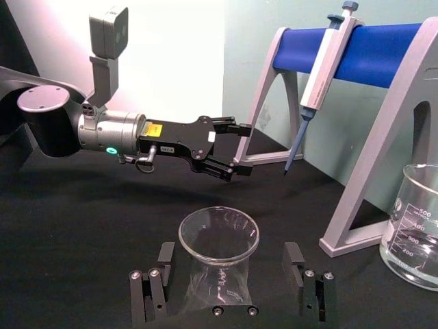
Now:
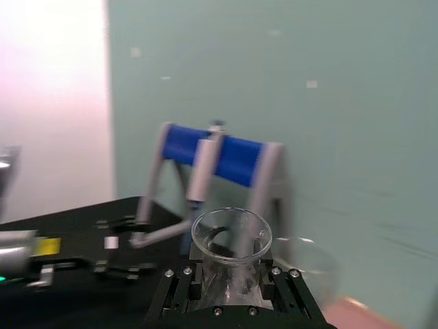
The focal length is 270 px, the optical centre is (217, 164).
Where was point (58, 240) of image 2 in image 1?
[160, 126]
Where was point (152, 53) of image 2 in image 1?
out of view
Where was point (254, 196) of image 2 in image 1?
[390, 95]
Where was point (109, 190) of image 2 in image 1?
hidden
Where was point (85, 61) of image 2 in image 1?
out of view
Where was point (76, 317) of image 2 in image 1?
[175, 207]
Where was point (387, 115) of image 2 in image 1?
out of view
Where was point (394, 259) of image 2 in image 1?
out of view
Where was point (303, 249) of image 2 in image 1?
out of view
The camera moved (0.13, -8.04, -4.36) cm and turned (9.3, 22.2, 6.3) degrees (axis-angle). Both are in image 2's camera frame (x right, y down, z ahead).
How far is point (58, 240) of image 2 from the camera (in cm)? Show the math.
In image 1: (160, 126)
Lens distortion: small
Without the rotation = (160, 126) rotated by (-9.3, -22.2, -6.3) degrees = (33, 182)
Shift in y = 182 - 240 = -58 px
Pixels from centre = 182 - 164 = 18 px
Depth = (focal length · move down - pixels from centre · move ahead) / shift = (270 · (-8.04) - 18 · (-4.36)) / (-58) = (-2170.8 - (-78.48)) / (-58) = -2092.32 / (-58) = 36.1 cm
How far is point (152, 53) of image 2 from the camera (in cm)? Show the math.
In image 1: out of view, so can't triangulate
Depth ≈ 76.5 cm
